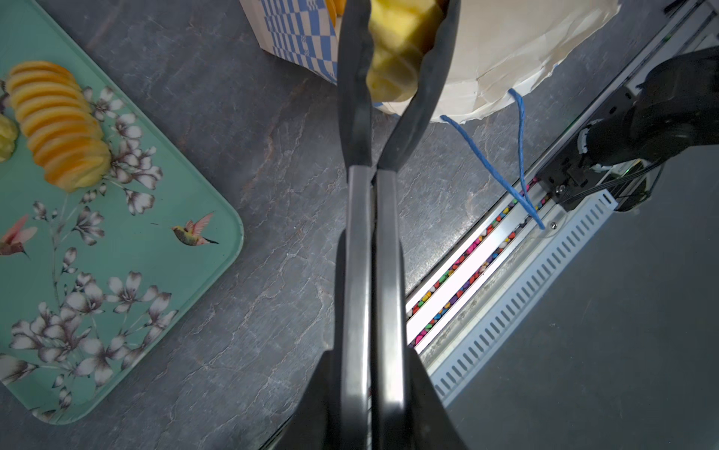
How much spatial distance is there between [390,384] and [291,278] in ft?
0.957

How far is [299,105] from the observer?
0.347m

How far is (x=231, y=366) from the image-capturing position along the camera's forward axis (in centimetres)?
32.2

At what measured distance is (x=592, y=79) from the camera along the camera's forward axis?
1.278 feet

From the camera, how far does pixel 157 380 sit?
31.4cm

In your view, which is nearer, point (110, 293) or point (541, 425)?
point (110, 293)

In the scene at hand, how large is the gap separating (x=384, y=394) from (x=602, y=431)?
0.502 meters

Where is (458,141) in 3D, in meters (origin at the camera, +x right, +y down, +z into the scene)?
(0.136, -0.108, 0.364)

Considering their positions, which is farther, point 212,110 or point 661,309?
point 661,309

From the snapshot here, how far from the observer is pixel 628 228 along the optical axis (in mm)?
378

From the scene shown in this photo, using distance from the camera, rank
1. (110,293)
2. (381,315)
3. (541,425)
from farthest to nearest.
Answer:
(541,425) > (110,293) > (381,315)

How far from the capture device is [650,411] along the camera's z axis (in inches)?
14.28

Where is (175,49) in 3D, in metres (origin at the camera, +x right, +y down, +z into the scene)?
(-0.254, -0.215, 0.338)

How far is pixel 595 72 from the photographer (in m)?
0.391

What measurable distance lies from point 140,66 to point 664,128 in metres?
0.622

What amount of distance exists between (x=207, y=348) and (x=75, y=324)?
155 mm

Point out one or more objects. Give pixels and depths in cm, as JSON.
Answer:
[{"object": "flowered tray", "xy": [136, 241], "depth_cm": 31.6}]

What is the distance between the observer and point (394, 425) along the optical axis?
60 mm
